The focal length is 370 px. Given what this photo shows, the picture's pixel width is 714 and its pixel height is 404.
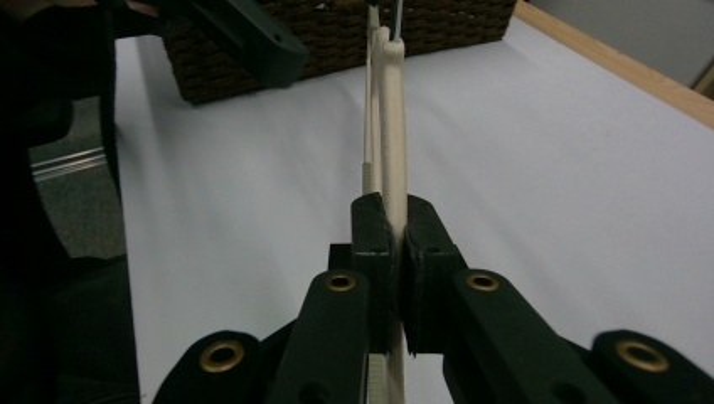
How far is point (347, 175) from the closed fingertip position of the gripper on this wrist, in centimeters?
18.0

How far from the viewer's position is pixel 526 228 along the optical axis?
25.9 centimetres

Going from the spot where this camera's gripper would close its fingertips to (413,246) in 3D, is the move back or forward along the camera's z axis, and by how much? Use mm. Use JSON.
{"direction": "back", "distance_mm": 33}

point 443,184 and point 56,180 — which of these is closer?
point 443,184

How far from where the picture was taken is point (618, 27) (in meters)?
1.284

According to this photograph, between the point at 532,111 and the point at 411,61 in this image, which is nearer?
the point at 532,111

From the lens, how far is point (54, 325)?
1.003 feet

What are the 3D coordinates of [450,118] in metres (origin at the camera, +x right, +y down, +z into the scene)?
(0.088, -0.077, 0.341)

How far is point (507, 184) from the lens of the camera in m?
0.287

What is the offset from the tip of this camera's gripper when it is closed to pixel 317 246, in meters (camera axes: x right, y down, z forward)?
(-0.035, 0.023, 0.132)

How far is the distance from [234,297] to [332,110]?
198 mm

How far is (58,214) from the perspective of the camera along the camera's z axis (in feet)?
3.859

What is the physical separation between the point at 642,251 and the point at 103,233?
4.345ft

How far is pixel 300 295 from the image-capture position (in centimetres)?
22.2

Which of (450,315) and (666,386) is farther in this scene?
(450,315)

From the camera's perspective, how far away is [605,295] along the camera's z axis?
0.226m

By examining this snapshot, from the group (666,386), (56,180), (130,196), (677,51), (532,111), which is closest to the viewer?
(666,386)

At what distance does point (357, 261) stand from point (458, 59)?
397mm

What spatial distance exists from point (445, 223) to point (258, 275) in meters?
0.132

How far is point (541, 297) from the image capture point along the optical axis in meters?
0.225

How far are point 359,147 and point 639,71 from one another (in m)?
0.386

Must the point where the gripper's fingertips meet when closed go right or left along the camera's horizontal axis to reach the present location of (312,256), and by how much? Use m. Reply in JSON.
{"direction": "left", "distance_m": 0.038}

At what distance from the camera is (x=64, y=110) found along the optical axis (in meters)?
0.339

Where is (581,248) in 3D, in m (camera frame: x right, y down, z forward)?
(0.154, 0.032, 0.249)

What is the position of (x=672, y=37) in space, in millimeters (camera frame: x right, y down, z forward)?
(1015, -526, 1168)

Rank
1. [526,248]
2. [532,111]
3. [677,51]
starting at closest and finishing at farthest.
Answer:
[526,248]
[532,111]
[677,51]

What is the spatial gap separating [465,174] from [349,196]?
0.315 ft
